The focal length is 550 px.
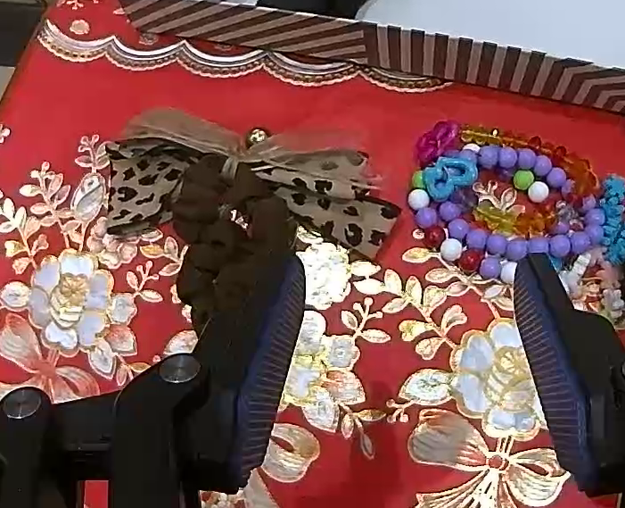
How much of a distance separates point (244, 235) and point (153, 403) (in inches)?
6.33

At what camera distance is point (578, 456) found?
72 millimetres

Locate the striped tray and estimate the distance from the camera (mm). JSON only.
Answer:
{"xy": [415, 54], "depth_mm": 243}

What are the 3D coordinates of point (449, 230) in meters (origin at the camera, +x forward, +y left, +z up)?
(0.233, -0.059, 0.009)

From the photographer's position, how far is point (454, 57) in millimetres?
236

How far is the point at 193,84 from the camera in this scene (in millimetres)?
283

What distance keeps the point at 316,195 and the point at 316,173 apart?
1.5 centimetres

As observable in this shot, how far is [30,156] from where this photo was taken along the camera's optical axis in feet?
0.92

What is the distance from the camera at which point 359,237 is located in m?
0.23

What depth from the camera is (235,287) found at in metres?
0.21

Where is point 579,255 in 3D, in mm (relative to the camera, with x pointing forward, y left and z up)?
(216, -112, -4)

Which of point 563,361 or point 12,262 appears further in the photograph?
point 12,262

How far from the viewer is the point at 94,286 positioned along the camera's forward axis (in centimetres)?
25.6

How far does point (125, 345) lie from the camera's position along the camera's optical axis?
0.25 meters

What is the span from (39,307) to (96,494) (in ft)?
0.31

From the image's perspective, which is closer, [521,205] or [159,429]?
[159,429]

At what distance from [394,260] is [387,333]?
0.03 meters

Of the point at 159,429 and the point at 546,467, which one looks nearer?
the point at 159,429
